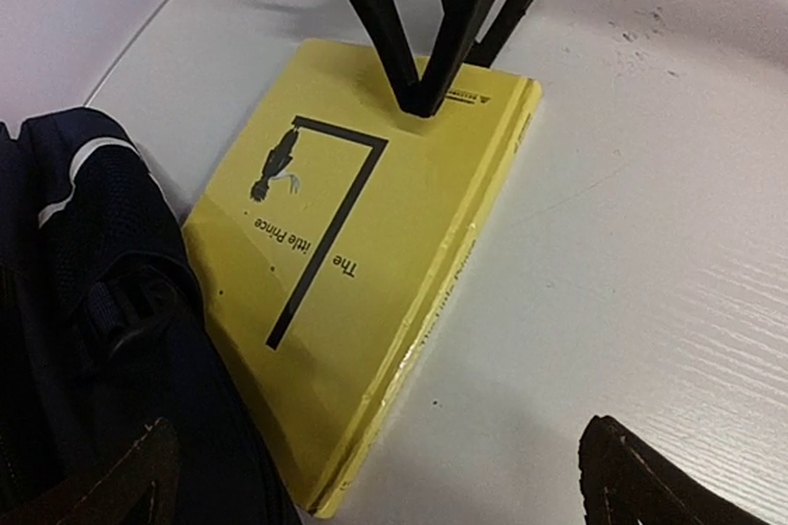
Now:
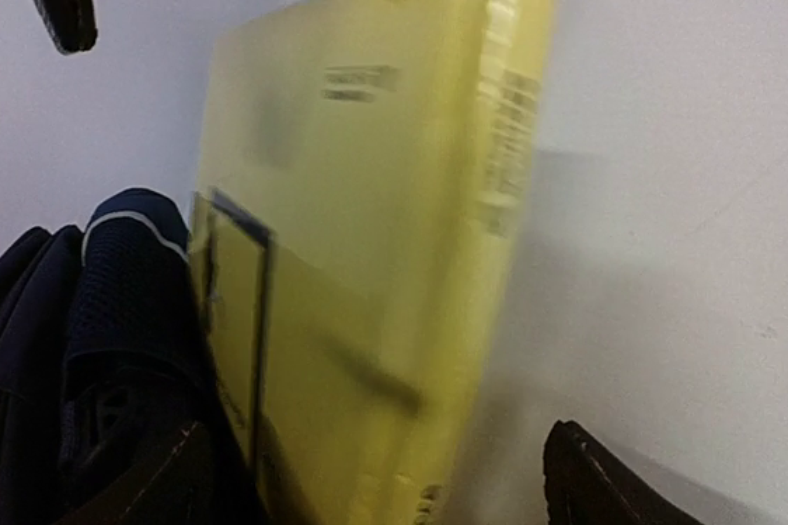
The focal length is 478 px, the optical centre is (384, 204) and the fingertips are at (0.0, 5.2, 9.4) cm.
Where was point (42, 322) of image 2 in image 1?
[17, 211]
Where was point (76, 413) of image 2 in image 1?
[109, 291]
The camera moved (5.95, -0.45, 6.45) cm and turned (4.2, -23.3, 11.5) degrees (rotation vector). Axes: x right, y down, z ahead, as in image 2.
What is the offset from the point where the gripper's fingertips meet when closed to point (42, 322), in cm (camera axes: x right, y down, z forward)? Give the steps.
In image 1: (17, 211)
Lens distortion: significant, but it mostly cancels in the depth
Corrected for the turn = (17, 211) rotated by (-4.2, 23.3, -11.5) degrees = (270, 285)
Disparity in x = 270 - 42 = 228 px
Pixels from centre = 270 - 384 = -114 px
Depth = (focal length * move right - pixels from centre * move ahead) / disparity = (478 * 5.95 - (-114) * 6.45) / 228 = (2844.1 - (-735.3)) / 228 = 3579.4 / 228 = 15.7 cm
Right of the camera ~ -14.0 cm
Down from the camera ~ 4.8 cm
Offset = (right, down, depth) - fingertips = (-14.0, 4.8, 15.7) - (0.0, 5.2, 9.4) = (-14.0, -0.4, 6.3) cm
Between the fingers? no
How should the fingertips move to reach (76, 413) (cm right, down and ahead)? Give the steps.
In image 1: (109, 291)
Lens distortion: too large to triangulate
Estimated depth ~ 11.1 cm
Right of the camera ~ -9.1 cm
Down from the camera ~ 6.1 cm
Offset = (right, down, depth) - fingertips = (-9.1, 6.1, 11.1) - (0.0, 5.2, 9.4) = (-9.1, 0.9, 1.7) cm
Between the fingers? no
